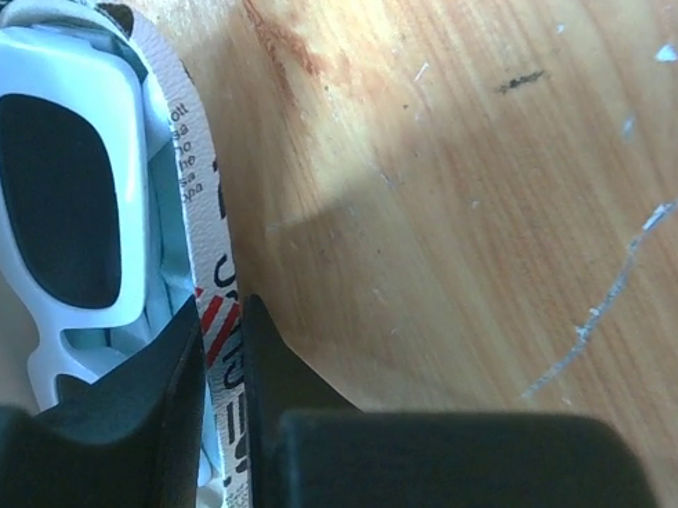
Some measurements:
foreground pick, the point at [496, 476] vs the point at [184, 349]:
the point at [496, 476]
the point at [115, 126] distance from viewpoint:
101 millimetres
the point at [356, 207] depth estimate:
113 millimetres
